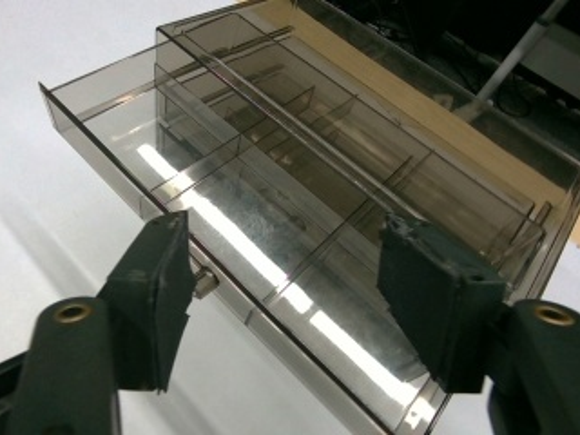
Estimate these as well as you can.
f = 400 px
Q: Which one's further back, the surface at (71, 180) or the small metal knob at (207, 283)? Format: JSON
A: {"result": "surface at (71, 180)"}
